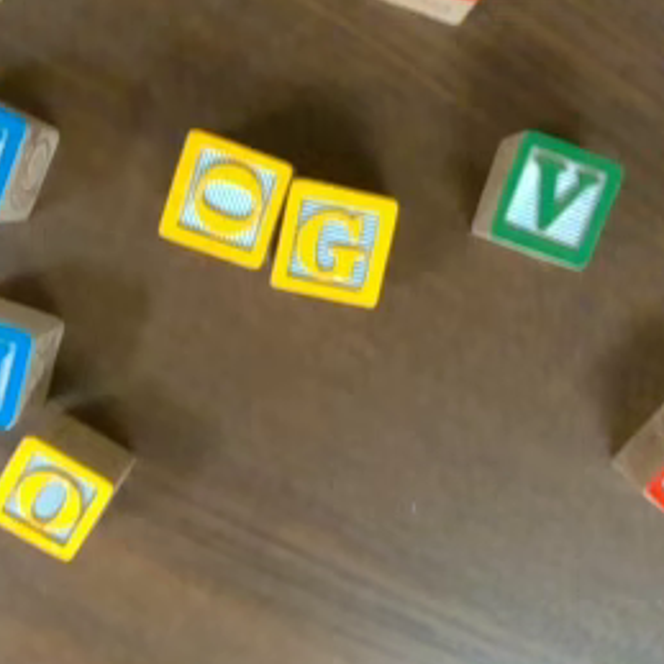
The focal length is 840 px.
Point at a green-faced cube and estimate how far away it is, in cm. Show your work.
Position in the image: (552, 183)
Edges: (491, 178), (606, 220)
Apparent size = sqrt((606 - 491)^2 + (220 - 178)^2) = 122 px
Real size ≈ 3.5 cm
Depth = focal length * real size / apparent size = 840 * 3.5 / 122 = 24.1 cm
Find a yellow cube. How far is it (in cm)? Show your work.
Position in the image: (226, 190)
Edges: (208, 252), (243, 147)
Apparent size = sqrt((243 - 208)^2 + (252 - 147)^2) = 111 px
Real size ≈ 3.0 cm
Depth = focal length * real size / apparent size = 840 * 3.0 / 111 = 22.7 cm
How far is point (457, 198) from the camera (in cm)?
26.4
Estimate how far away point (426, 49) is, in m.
0.254
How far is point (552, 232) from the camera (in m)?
0.237
